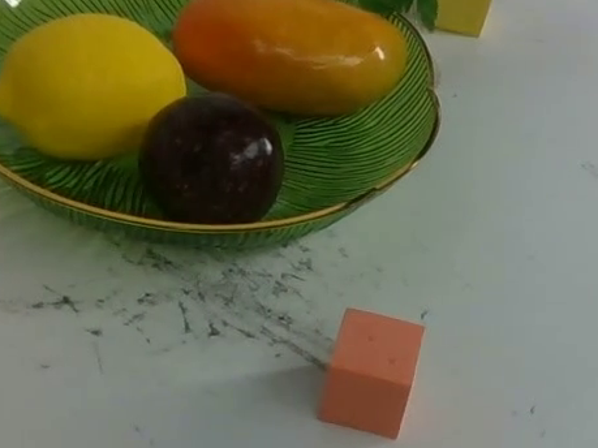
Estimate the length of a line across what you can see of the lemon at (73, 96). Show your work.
True size ≈ 7.2 cm
Edges: (30, 145), (139, 25)
Size in pixels = √((139 − 30)² + (145 − 25)²) = 162 px
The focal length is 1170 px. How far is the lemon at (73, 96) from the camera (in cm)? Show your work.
Depth = focal length × true size ÷ size in pixels = 1170 × 7.2 ÷ 162 = 52.0 cm
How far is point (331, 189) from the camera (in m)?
0.56
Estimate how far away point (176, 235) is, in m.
0.50
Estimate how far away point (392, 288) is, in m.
0.54
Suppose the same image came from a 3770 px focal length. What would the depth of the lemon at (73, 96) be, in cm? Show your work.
Depth = focal length × true size ÷ size in pixels = 3770 × 7.2 ÷ 162 = 167.6 cm
